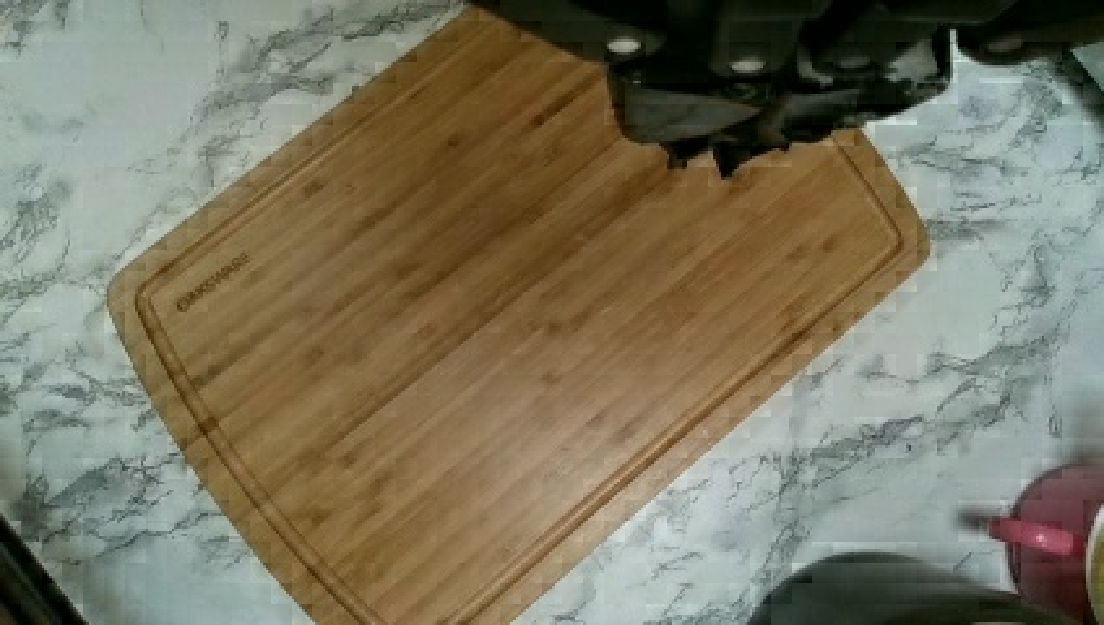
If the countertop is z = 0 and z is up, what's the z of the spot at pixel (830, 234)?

1.8 cm

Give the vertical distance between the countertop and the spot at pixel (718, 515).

0.0 cm

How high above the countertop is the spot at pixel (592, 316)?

1.7 cm

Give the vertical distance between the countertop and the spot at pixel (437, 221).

1.6 cm

